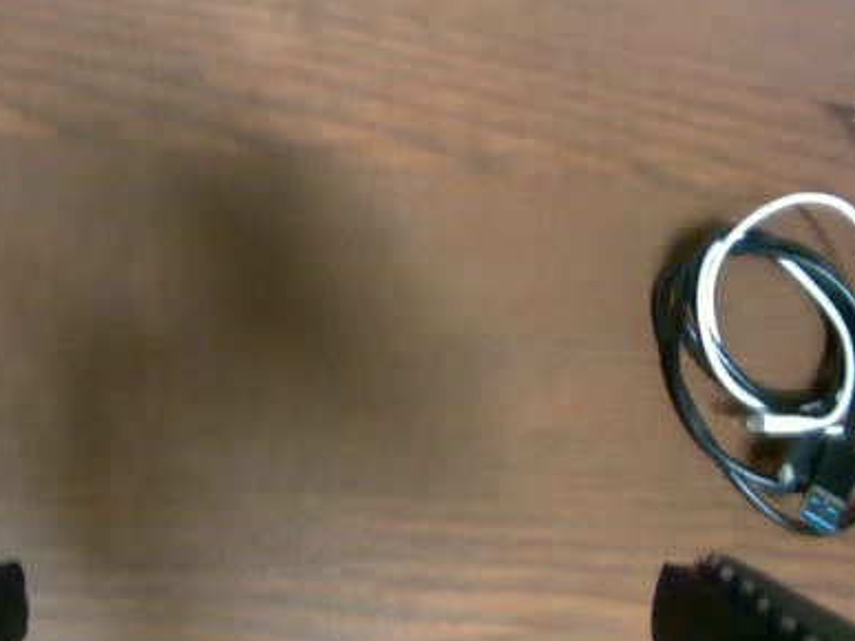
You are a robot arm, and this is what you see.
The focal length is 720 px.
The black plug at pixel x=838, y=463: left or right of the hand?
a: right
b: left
a: right
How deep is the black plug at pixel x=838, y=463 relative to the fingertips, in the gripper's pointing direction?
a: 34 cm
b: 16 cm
b: 16 cm
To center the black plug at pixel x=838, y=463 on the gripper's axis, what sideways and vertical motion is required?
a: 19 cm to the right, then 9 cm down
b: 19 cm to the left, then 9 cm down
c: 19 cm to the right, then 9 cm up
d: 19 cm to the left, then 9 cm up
a: 19 cm to the right, then 9 cm down
